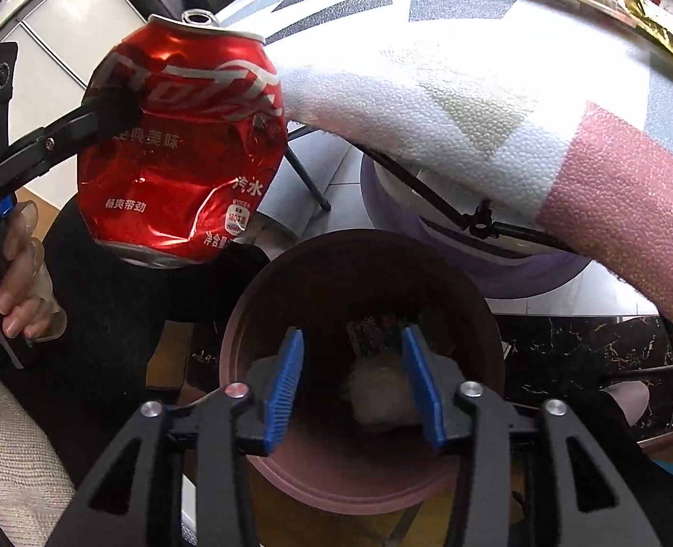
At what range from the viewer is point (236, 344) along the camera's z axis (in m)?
0.28

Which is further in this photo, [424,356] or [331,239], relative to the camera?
[331,239]

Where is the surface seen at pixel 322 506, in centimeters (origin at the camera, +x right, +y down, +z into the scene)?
(-1.5, 19.7, 18.9)

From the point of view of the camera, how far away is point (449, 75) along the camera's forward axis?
99 mm

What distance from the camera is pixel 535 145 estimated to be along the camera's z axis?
79 mm

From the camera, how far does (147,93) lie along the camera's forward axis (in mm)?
74

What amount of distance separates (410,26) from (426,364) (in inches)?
7.02

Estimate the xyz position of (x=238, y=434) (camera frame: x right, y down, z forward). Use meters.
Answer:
(-0.026, 0.042, 0.066)

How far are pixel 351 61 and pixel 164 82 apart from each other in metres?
0.10

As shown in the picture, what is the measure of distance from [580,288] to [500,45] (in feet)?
1.85

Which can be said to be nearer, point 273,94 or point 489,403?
point 489,403

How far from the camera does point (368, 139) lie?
0.382 feet

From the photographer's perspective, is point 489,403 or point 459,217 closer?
point 489,403

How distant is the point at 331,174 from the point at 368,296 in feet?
1.52

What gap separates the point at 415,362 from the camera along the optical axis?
9.6 cm

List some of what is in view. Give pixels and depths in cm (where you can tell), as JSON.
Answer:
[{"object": "pale crumpled wad", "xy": [382, 401], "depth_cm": 33.1}, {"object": "green wrapper", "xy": [372, 336], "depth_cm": 40.3}, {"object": "pale purple tub", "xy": [520, 263]}, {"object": "round brown bin", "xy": [472, 291], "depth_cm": 22.2}]

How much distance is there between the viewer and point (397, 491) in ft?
0.64

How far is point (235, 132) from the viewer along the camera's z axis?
10.2 cm
